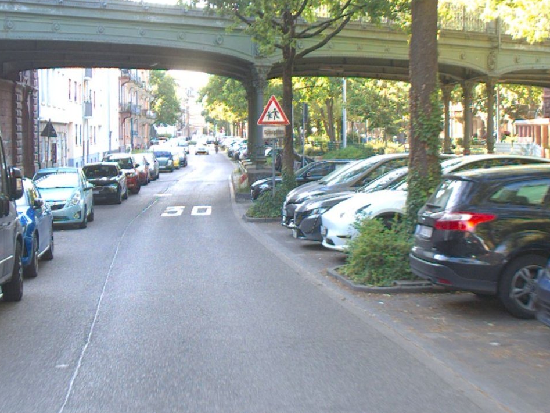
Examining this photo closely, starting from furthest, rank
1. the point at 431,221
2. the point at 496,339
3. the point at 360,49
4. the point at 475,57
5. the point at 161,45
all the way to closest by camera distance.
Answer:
the point at 475,57 > the point at 360,49 > the point at 161,45 > the point at 431,221 > the point at 496,339

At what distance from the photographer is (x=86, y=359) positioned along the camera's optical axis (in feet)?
25.1

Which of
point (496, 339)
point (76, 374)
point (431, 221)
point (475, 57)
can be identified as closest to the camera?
point (76, 374)

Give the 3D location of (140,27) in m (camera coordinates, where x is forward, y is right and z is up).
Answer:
(31.44, -4.56, 5.78)

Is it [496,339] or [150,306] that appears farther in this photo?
[150,306]

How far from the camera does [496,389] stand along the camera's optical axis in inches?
264

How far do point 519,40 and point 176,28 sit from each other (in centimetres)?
1918

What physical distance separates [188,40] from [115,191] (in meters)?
5.77

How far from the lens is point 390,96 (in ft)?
211

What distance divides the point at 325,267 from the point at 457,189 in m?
4.15

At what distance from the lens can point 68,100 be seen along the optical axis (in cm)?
5769

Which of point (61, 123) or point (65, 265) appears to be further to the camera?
point (61, 123)

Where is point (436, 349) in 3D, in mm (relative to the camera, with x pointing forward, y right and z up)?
(8145, 1373, -1158)

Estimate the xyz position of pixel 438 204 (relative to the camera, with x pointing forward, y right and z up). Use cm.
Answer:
(1028, 176, 3)

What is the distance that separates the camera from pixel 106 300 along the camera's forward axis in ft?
36.3

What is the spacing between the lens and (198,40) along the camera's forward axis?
33.0 m

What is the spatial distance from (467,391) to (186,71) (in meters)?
39.3

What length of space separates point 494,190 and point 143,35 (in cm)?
2332

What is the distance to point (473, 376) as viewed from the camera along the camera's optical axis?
7.13 metres

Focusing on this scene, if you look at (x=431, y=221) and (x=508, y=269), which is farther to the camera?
(x=431, y=221)

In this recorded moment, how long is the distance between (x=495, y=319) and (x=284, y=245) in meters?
8.16

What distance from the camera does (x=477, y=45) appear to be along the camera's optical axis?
4265 cm

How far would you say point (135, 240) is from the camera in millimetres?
19462
